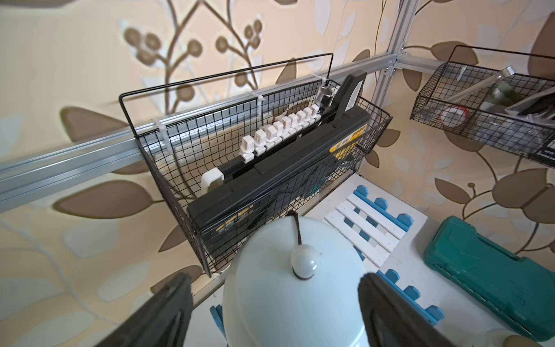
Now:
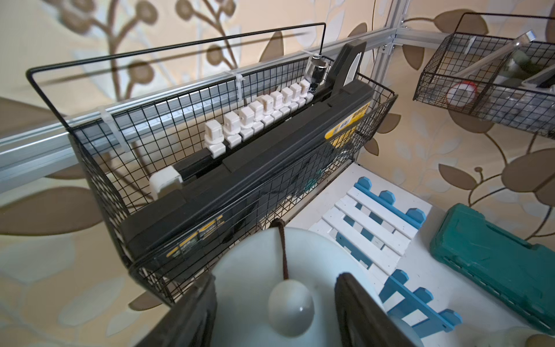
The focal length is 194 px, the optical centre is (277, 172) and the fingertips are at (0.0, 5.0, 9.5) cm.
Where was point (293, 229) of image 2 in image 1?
[306, 218]
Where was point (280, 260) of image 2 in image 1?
[295, 237]
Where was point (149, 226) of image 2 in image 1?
[208, 208]
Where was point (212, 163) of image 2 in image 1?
[244, 167]
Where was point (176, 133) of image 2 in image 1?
[207, 141]
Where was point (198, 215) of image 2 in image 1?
[239, 202]
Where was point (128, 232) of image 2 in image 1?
[194, 211]
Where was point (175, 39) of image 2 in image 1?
[213, 67]
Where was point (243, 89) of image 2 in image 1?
[262, 107]
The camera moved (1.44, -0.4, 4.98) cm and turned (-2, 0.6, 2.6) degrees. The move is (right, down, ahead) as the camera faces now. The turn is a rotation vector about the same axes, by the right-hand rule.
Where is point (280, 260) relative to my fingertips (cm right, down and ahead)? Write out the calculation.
Match in image 1: (295, 237)
Lens distortion: small
With the camera's turn undone = (295, 237) rotated by (2, -0.6, -2.6) degrees = (296, 229)
Shift in y = 229 - 260 = -31 px
Pixels from centre = 229 - 172 = 57 px
Depth = (focal length * move down - pixels from centre * move ahead) / shift = (194 * (-0.4) - 57 * 4.98) / (-31) = (-77.6 - 283.86) / (-31) = -361.46 / (-31) = 11.7 cm
Right of the camera ≈ 0.2 cm
Down from the camera ≈ 5.0 cm
From the fingertips = (right, down, depth) - fingertips = (0.2, 5.0, 11.7) - (0.0, 5.0, 9.5) = (0.2, 0.0, 2.2) cm
If I closed now, would that point be between the fingertips? no
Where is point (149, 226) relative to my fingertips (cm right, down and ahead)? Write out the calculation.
Match in image 1: (208, 208)
Lens distortion: small
With the camera's turn undone = (208, 208) rotated by (2, -0.6, -2.6) degrees = (208, 204)
Shift in x = 208 - 149 = 59 px
Pixels from centre = 208 - 277 = -69 px
Depth = (focal length * move right - pixels from centre * move ahead) / shift = (194 * 1.44 - (-69) * 4.98) / 59 = (279.36 - (-343.62)) / 59 = 622.98 / 59 = 10.6 cm
Right of the camera ≈ -7.0 cm
Down from the camera ≈ 2.8 cm
From the fingertips = (right, down, depth) - fingertips = (-7.0, 2.8, 10.6) - (0.0, 5.0, 9.5) = (-7.0, -2.2, 1.1) cm
If I closed now, would that point be between the fingertips? no
